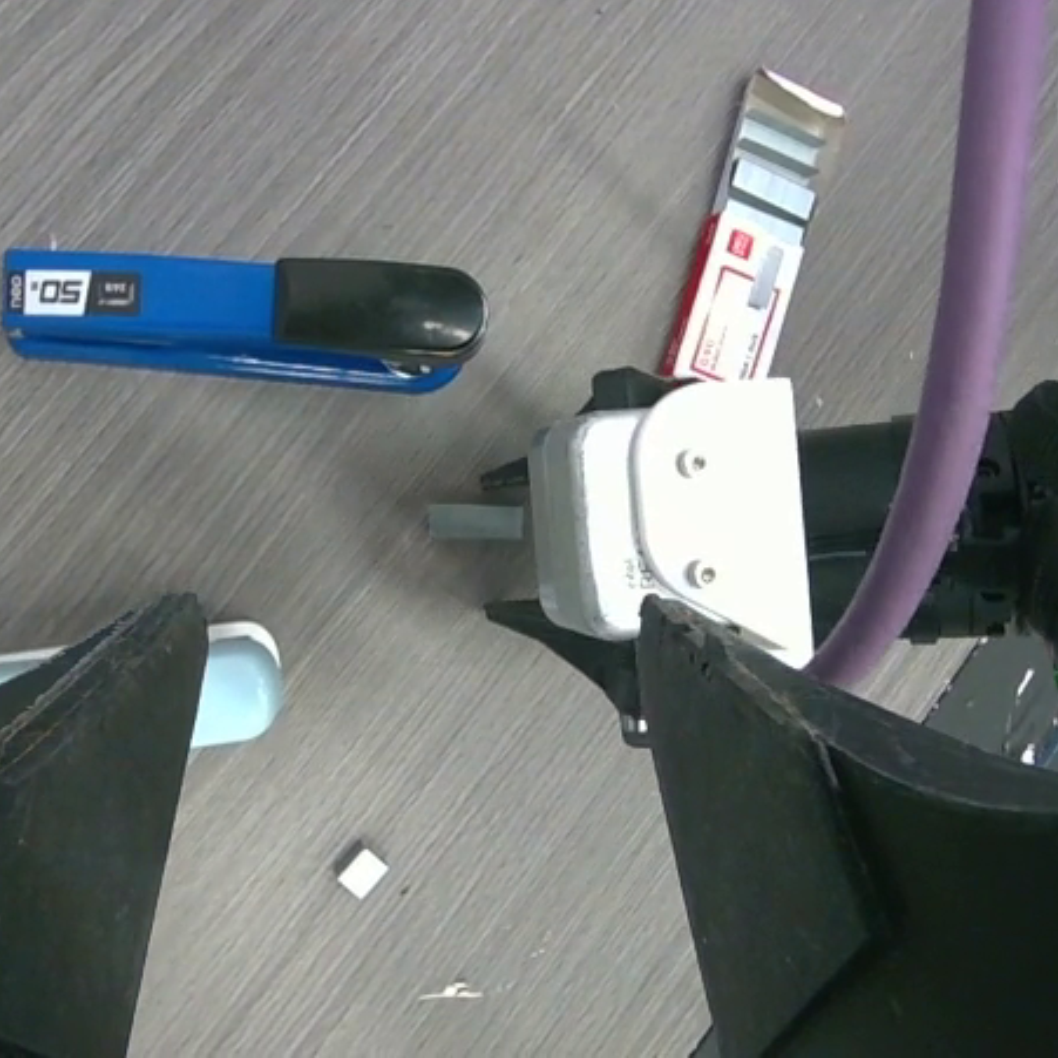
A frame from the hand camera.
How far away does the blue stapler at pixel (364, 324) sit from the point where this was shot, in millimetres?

270 millimetres

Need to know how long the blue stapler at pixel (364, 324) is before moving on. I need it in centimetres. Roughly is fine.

14 centimetres

